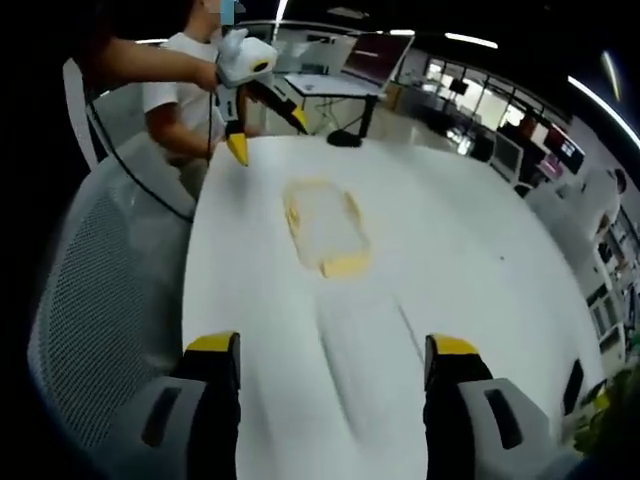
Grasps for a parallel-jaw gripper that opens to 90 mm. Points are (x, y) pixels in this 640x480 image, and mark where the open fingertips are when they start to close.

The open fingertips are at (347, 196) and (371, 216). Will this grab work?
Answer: No

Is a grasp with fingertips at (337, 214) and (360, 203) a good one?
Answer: Yes

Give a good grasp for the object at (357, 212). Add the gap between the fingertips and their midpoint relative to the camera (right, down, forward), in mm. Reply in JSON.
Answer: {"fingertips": [[338, 199], [361, 221]], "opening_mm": 61, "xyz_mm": [35, -56, 349]}

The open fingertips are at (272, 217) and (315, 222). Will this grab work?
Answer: Yes

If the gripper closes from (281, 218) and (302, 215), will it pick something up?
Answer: Yes

